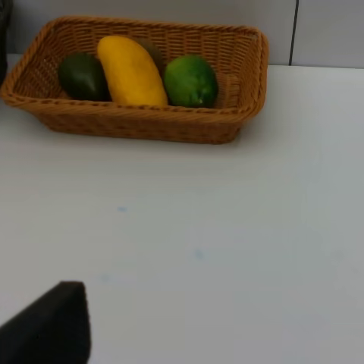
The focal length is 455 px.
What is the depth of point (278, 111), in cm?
59.0
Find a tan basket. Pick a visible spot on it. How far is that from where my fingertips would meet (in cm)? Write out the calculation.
Where the fingertips would meet: at (249, 302), depth ≈ 12.0 cm
Tan basket: at (142, 124), depth ≈ 51.2 cm
Forward = object depth - fingertip depth = 51.2 - 12.0 = 39.2 cm
Right of the fingertips ≈ -10.4 cm
Down from the fingertips ≈ -9.8 cm
Total distance = sqrt(forward^2 + right^2 + down^2) = sqrt(39.2^2 + (-10.4)^2 + (-9.8)^2) = 41.7 cm
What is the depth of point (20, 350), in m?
0.092
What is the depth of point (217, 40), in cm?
60.9
